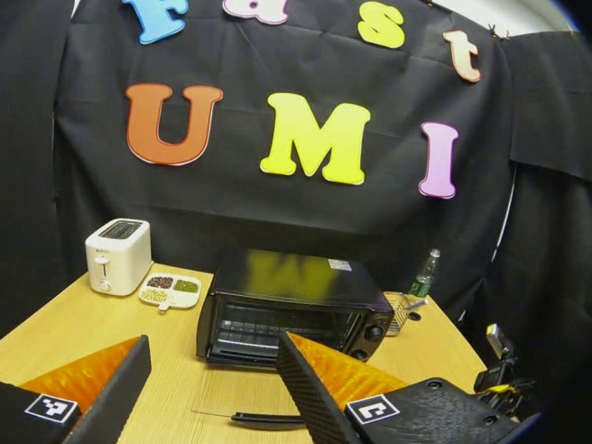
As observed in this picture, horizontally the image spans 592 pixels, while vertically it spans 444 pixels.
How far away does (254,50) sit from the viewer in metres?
0.742

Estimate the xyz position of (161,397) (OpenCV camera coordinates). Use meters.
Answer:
(-0.192, 0.327, 0.347)

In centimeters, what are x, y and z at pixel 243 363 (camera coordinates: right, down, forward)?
(-7.9, 28.6, 45.2)

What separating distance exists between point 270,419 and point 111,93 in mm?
1009

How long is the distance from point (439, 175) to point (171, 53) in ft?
3.174

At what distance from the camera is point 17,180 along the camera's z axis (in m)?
0.522

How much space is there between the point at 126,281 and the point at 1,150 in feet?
1.826

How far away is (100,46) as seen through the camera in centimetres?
59.4

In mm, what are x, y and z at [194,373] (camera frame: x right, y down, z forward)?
(-162, 308, 424)

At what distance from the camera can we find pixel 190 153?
0.791 metres

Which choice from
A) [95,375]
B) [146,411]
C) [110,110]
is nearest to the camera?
[95,375]

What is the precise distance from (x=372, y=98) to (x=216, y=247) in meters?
0.743

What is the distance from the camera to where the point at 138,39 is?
0.648 metres

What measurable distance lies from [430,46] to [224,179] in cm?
93.2

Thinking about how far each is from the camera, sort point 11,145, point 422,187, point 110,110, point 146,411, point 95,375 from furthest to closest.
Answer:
point 422,187, point 110,110, point 11,145, point 146,411, point 95,375

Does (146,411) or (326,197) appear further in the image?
(326,197)

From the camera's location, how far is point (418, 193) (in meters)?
0.903

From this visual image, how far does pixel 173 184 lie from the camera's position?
798 millimetres

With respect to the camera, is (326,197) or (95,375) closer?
(95,375)

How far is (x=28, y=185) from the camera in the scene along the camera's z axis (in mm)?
566

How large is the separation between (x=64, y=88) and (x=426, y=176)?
1.211m

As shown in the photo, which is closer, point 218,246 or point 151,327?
point 151,327

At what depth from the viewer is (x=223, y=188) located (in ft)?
2.705
